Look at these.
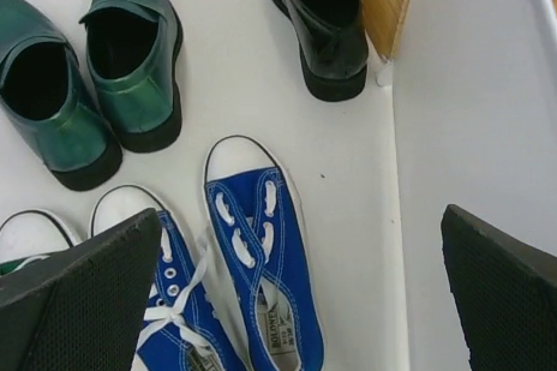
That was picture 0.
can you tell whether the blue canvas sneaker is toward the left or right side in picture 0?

Left.

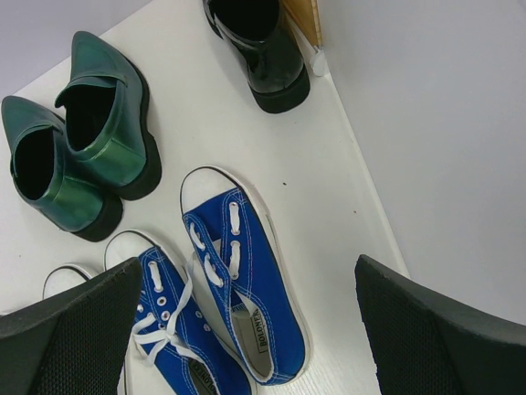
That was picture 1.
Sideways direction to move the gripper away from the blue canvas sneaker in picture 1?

Right.

